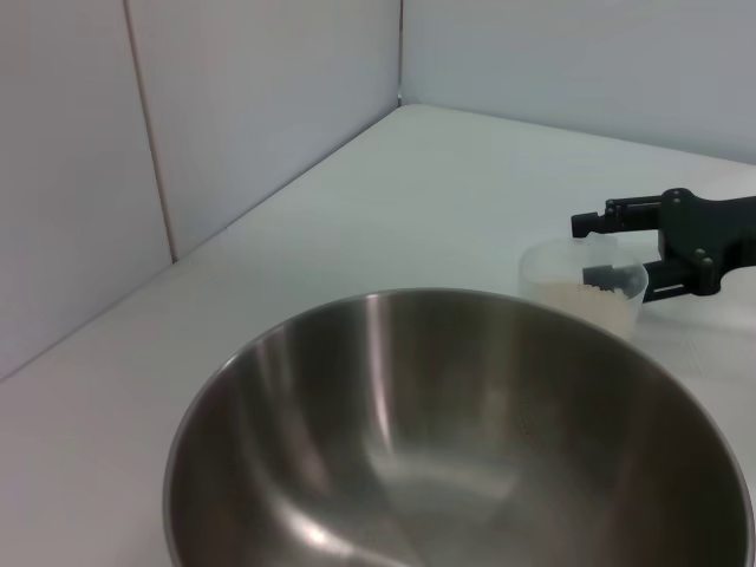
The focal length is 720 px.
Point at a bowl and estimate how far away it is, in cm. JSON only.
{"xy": [461, 438], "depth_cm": 38.7}
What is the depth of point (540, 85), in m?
0.750
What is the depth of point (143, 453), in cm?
40.3
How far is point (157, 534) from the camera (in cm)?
36.0
